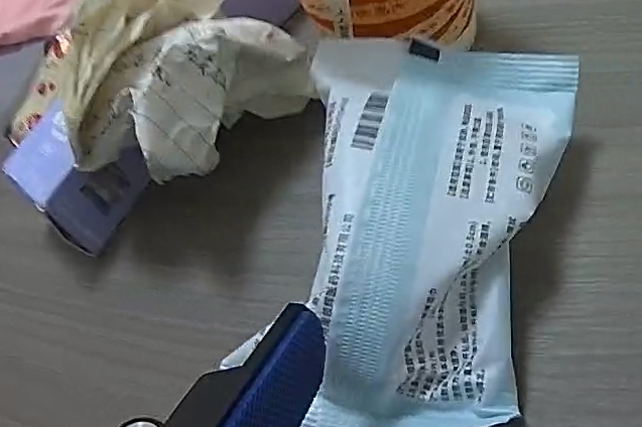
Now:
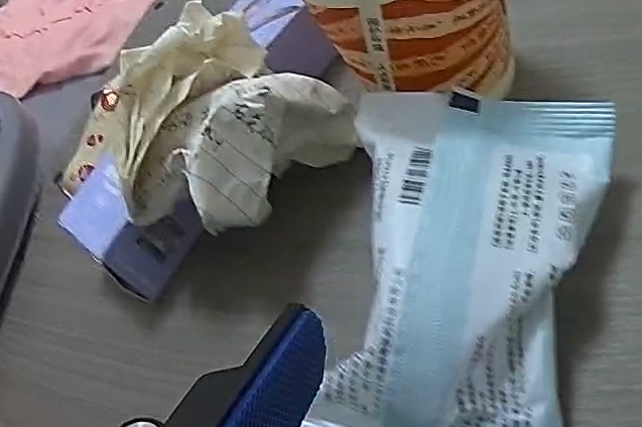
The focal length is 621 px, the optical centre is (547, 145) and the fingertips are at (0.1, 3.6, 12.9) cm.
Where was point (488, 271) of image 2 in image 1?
[442, 220]
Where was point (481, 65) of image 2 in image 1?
[443, 17]
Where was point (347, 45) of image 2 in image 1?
out of view
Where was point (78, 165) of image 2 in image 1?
[26, 114]
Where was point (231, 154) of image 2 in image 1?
[181, 97]
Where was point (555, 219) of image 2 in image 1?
[514, 169]
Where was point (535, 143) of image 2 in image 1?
[496, 95]
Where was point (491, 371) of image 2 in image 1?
[441, 328]
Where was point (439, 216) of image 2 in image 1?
[393, 162]
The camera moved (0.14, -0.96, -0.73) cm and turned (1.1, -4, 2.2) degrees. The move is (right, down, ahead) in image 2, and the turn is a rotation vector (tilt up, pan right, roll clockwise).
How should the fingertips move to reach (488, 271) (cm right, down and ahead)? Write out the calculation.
In image 1: (442, 220)
Lens distortion: small
With the camera's turn undone = (442, 220) rotated by (-1.1, 4, -2.2) degrees = (489, 235)
Shift in y = 235 - 271 = -36 px
Pixels from centre = 235 - 145 = 90 px
Depth = (focal length * move down - pixels from centre * move ahead) / shift = (621 * (-0.96) - 90 * (-0.73)) / (-36) = (-596.16 - (-65.7)) / (-36) = -530.46 / (-36) = 14.7 cm
Right of the camera = (x - centre x) * depth / focal length = (488 - 547) * 14.7 / 621 = -1.4 cm
Down from the camera = (y - centre y) * depth / focal length = (271 - 145) * 14.7 / 621 = 3.0 cm
Offset = (right, down, depth) - fingertips = (-1.4, 3.0, 14.7) - (0.1, 3.6, 12.9) = (-1.5, -0.6, 1.8) cm
Between the fingers? no
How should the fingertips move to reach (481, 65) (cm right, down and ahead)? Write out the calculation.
In image 1: (443, 17)
Lens distortion: too large to triangulate
Depth by eye ≈ 19.7 cm
Right of the camera = (x - centre x) * depth / focal length = (481 - 547) * 19.7 / 621 = -2.1 cm
Down from the camera = (y - centre y) * depth / focal length = (65 - 145) * 19.7 / 621 = -2.5 cm
Offset = (right, down, depth) - fingertips = (-2.1, -2.5, 19.7) - (0.1, 3.6, 12.9) = (-2.2, -6.1, 6.8) cm
Between the fingers? no
